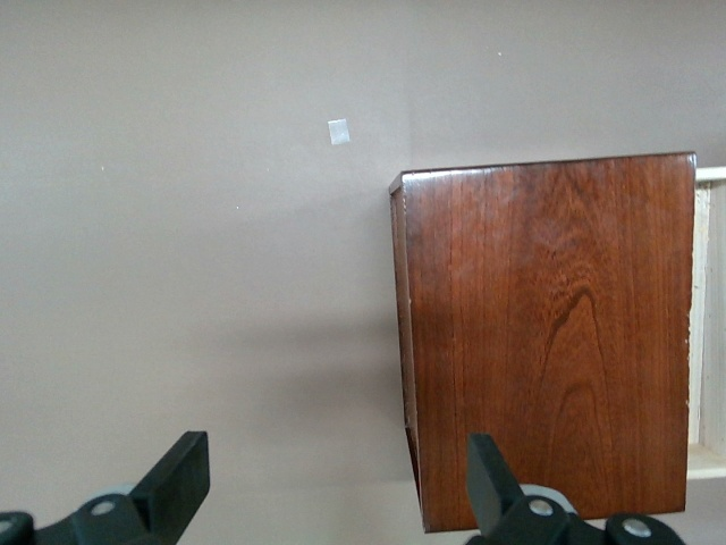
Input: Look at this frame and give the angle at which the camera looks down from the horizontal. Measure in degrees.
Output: 83 deg
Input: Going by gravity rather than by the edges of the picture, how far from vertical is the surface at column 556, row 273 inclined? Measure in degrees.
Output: 90 deg
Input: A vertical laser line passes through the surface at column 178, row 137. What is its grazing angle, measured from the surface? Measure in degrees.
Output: 90 deg
